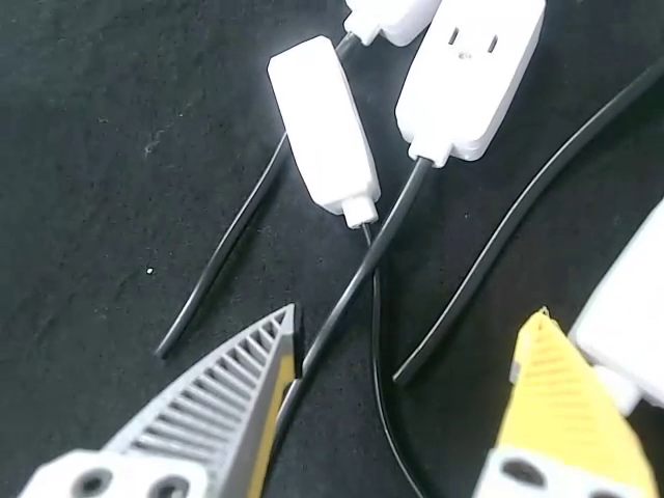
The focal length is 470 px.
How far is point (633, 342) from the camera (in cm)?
11.2
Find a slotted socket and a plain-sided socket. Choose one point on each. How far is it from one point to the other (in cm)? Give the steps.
Slotted socket: pixel (473, 74), depth ≈ 13.9 cm
Plain-sided socket: pixel (323, 130), depth ≈ 14.1 cm
Gap in the image plane ≈ 4.7 cm
Depth gap = 14.1 − 13.9 = 0.2 cm
Distance = √(gap in the image plane² + depth gap²) = √(4.7² + 0.2²) = 4.7 cm
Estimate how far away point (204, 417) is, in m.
0.089
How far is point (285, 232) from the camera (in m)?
0.168
